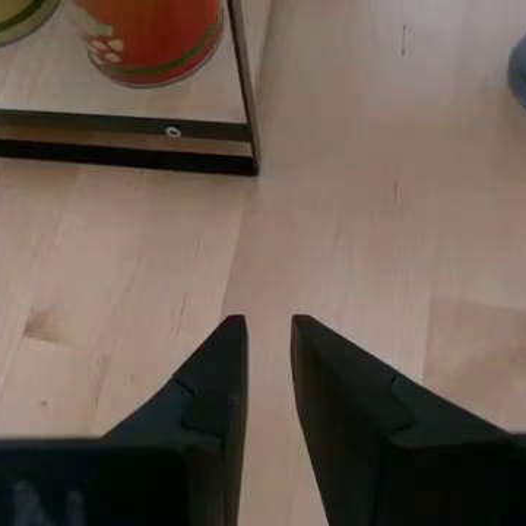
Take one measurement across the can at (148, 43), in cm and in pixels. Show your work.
True size ≈ 5.6 cm
Edges: (85, 43), (216, 43)
Size in pixels = 216 - 85 = 131 px
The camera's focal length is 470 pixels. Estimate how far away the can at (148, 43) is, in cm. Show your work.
Depth = focal length · true size / size in pixels = 470 · 5.6 / 131 = 20.1 cm
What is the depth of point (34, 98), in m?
0.22
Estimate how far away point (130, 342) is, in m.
0.22
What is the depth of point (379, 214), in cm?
22.9
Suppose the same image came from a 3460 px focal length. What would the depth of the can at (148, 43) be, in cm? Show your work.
Depth = focal length · true size / size in pixels = 3460 · 5.6 / 131 = 147.9 cm
